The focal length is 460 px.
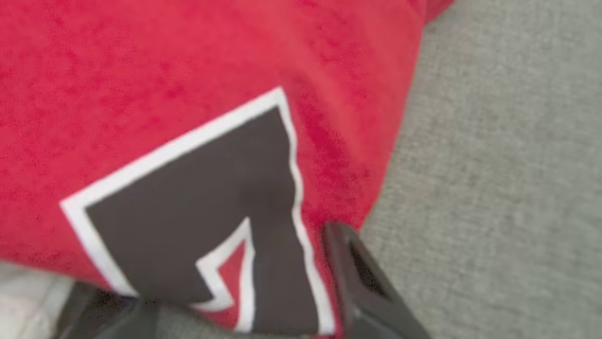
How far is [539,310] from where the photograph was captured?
0.306 ft

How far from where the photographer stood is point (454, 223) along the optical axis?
0.333 ft

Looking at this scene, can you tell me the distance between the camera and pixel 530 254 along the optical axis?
3.92 inches

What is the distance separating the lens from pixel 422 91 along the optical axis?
12.2cm

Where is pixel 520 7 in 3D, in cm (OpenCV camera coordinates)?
(6.5, -4.8, 14.8)

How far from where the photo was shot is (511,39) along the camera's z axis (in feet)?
0.45

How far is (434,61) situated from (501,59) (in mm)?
19

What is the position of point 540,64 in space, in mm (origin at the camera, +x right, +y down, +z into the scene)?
(64, -28, 133)

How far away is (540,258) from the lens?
99mm

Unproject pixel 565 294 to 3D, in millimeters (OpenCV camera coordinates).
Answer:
(53, 25, 96)

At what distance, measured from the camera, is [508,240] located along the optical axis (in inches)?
3.98

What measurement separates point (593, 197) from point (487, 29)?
56mm

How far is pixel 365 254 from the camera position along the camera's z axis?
3.61 inches

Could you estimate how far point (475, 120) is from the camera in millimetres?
118

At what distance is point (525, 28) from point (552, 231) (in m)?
0.07

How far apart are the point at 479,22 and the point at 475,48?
1.2 cm
